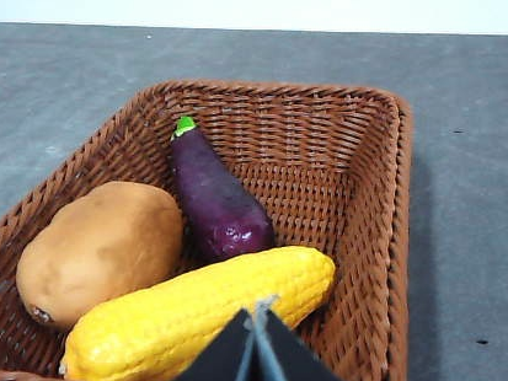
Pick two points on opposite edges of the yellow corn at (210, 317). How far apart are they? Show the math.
Actual size ~ 13.1 cm
Edges: (61, 372), (335, 272)
Size in the image = sqrt((335 - 61)**2 + (372 - 272)**2) = 292 px
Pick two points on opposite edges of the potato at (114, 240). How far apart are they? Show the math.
Actual size ~ 8.4 cm
Edges: (19, 290), (179, 208)
Size in the image = sqrt((179 - 19)**2 + (290 - 208)**2) = 180 px
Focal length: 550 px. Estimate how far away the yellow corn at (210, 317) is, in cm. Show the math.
Depth = focal length * actual size / size in the image = 550 * 13.1 / 292 = 24.7 cm
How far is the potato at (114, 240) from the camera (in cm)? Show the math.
Depth = focal length * actual size / size in the image = 550 * 8.4 / 180 = 25.7 cm
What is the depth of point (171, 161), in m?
0.363
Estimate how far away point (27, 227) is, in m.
0.271
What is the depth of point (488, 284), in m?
0.316
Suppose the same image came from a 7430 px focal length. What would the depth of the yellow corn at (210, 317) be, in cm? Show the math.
Depth = focal length * actual size / size in the image = 7430 * 13.1 / 292 = 333.3 cm
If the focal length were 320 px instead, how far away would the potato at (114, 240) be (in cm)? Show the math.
Depth = focal length * actual size / size in the image = 320 * 8.4 / 180 = 14.9 cm
